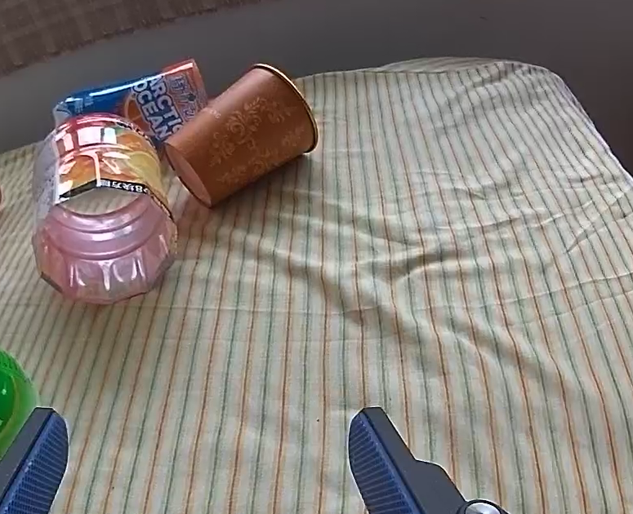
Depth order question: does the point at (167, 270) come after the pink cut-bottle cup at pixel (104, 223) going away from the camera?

yes

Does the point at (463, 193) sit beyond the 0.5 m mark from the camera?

no

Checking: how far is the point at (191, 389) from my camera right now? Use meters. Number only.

0.225

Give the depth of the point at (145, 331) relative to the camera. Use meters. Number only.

0.255

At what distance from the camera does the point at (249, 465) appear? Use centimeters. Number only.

19.4

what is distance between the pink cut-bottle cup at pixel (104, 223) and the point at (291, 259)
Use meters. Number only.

0.102

